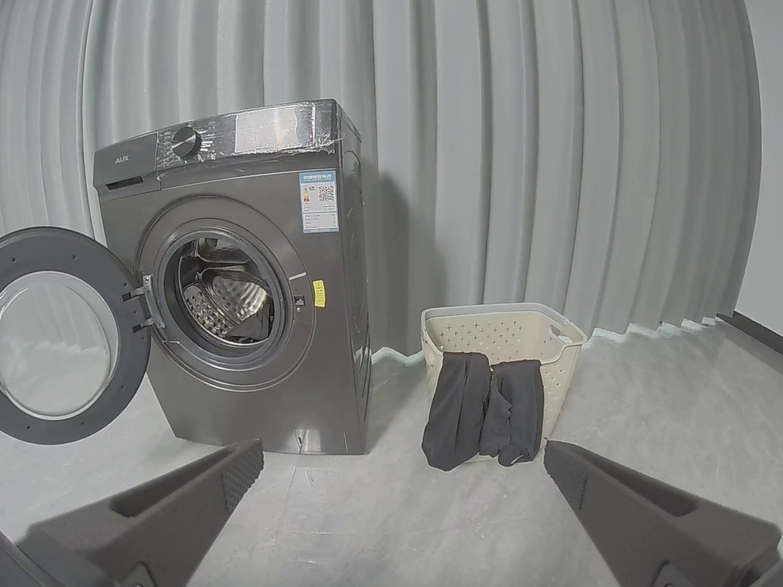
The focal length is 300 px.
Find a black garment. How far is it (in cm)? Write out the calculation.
Position in the image: (452, 430)
Opposite edges: (430, 406), (483, 415)
Size in pixels = √((483 - 430)² + (415 - 406)²) = 54 px
Actual size ≈ 11.4 cm
Depth = focal length · actual size / size in pixels = 300 · 11.4 / 54 = 63.3 cm
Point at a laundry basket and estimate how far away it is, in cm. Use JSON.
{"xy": [526, 330], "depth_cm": 86.9}
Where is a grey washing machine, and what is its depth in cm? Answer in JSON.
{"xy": [230, 262], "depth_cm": 86.8}
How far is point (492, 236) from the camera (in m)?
1.146
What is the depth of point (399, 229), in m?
1.076
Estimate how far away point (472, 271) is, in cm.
113.0
